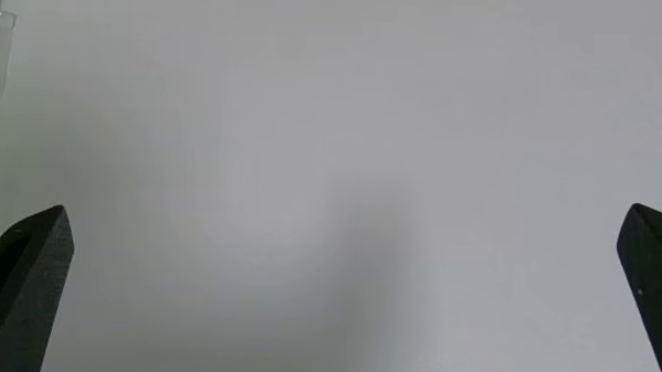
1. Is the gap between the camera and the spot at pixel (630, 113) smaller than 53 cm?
yes
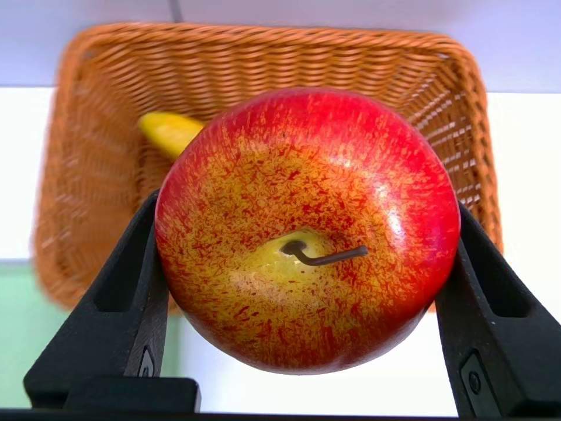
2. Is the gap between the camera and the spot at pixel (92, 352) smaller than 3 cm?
no
